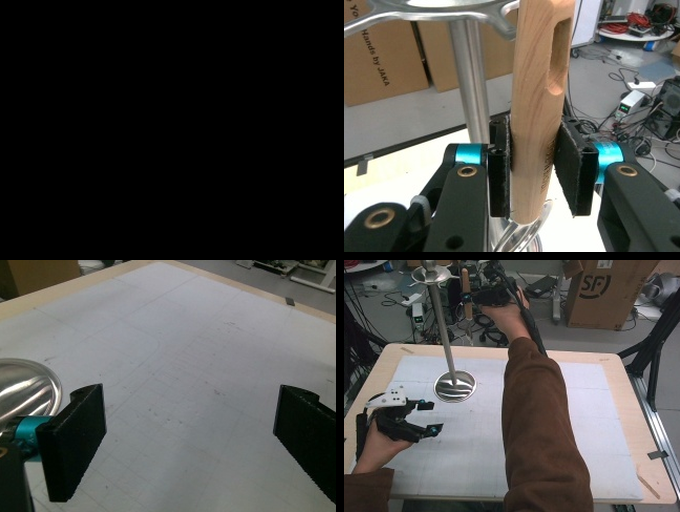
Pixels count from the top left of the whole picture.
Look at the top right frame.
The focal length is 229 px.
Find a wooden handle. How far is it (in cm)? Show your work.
Pixel: (540, 89)
Endpoints: (510, 108), (562, 113)
Apparent span = sqrt((562 - 510)^2 + (113 - 108)^2) = 52 px
Physical span: about 2.1 cm
Depth = focal length * physical span / apparent span = 229 * 2.1 / 52 = 9.2 cm
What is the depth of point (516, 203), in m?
0.13
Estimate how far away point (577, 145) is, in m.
0.08
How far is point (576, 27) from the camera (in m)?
2.17
